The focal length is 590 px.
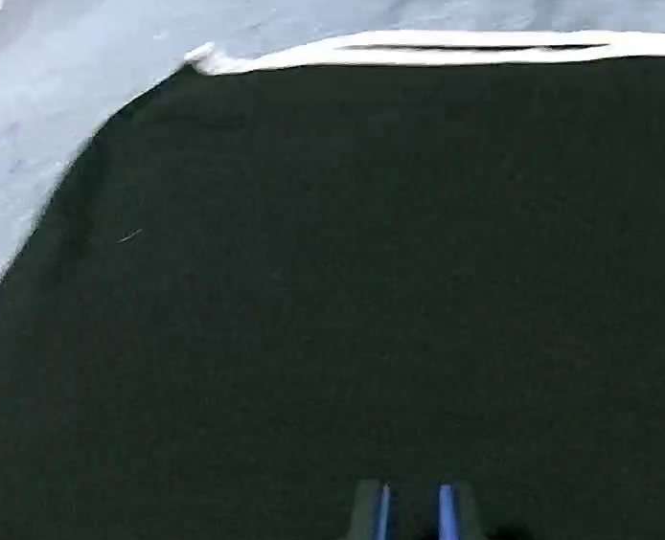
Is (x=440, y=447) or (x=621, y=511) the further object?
(x=440, y=447)

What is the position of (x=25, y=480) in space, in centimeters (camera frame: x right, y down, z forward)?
(-11.6, 7.2, 18.6)

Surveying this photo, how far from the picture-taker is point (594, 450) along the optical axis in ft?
0.450

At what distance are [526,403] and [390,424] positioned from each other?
0.039 metres

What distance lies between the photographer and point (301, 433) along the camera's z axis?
167 millimetres

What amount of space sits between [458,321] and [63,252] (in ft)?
0.623

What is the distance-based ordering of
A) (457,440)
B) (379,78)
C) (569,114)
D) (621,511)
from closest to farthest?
(621,511)
(457,440)
(569,114)
(379,78)

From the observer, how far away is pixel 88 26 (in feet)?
2.021

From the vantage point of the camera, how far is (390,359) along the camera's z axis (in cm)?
17.4

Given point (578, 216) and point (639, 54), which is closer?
point (578, 216)

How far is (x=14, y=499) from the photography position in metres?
0.184

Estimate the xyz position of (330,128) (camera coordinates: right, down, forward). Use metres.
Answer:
(-0.002, -0.062, 0.254)

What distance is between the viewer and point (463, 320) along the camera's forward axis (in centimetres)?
17.5

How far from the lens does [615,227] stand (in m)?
0.178

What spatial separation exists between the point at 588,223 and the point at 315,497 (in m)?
0.124

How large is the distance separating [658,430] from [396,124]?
161 millimetres

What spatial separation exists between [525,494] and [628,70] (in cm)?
18.9

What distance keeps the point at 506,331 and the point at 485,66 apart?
0.473ft

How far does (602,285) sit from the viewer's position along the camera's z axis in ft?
0.548

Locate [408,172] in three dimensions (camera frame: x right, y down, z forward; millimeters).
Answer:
(28, -37, 222)

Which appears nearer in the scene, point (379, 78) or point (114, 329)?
point (114, 329)

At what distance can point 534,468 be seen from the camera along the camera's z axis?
14.0 cm

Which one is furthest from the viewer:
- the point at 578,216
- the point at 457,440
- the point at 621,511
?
the point at 578,216
